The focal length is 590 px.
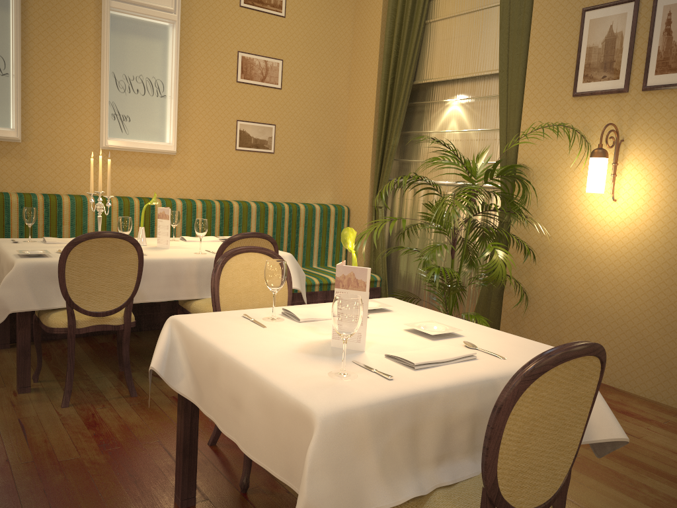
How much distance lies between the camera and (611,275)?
4069mm

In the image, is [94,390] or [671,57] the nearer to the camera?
[94,390]

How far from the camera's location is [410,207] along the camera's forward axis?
19.7ft

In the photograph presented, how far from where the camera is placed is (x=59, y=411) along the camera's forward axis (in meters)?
3.08

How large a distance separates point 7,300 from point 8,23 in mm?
2714

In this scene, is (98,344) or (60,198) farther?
(60,198)

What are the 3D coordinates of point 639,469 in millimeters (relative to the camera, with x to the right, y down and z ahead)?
(1468, 1049, 2857)

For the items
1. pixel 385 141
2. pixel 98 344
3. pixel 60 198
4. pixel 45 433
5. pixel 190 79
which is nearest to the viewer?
pixel 45 433

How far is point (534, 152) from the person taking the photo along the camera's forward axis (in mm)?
4559

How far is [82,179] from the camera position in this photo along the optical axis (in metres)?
5.02

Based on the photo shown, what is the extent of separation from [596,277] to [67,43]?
14.8 feet

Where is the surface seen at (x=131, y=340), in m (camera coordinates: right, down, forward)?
(-1.56, 0.65, 4.40)

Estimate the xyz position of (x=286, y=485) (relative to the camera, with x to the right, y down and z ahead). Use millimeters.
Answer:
(-220, 984, 2490)

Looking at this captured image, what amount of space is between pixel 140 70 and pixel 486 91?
3.10m

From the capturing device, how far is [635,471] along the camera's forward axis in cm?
283

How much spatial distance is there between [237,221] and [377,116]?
6.05 ft

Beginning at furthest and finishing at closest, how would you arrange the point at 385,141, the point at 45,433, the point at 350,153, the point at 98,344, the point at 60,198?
the point at 350,153, the point at 385,141, the point at 60,198, the point at 98,344, the point at 45,433

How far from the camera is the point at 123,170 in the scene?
17.1 ft

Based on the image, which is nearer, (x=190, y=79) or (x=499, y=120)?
(x=499, y=120)

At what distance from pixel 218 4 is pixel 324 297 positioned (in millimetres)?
2931

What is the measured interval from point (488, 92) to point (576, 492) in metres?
3.61

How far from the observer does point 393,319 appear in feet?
7.77

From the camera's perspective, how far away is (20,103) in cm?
462
